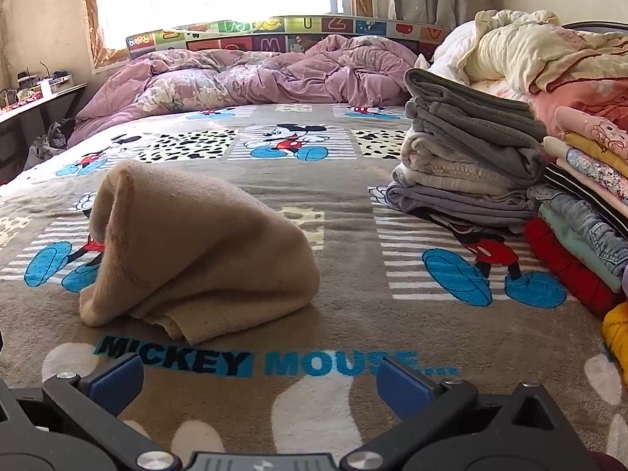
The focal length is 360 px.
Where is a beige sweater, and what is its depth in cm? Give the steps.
Pixel: (197, 259)
Edges: (188, 342), (217, 179)
Size in pixels = √((217 - 188)² + (342 - 179)²) = 166 px
Actual size ≈ 16.1 cm
Depth = focal length × actual size / size in pixels = 360 × 16.1 / 166 = 34.9 cm
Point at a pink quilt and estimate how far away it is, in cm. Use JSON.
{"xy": [359, 71], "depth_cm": 126.2}
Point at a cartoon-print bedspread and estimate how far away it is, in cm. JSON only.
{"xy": [290, 384], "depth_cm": 30.3}
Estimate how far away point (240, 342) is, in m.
0.35
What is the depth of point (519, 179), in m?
0.42
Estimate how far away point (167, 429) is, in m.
0.28
